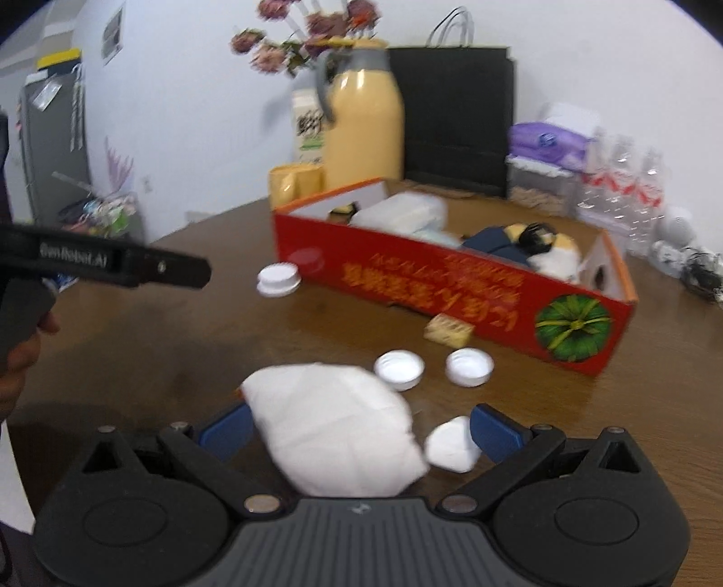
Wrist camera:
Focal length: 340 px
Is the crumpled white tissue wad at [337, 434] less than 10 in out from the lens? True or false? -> True
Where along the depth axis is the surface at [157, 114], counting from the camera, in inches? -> Approx. 41.3 in
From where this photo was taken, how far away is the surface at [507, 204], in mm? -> Approx. 391 mm
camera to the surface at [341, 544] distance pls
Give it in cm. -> Approx. 4.5 cm
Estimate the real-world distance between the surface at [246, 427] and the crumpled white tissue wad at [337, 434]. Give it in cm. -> Approx. 3.4 cm
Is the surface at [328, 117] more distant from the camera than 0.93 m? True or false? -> False
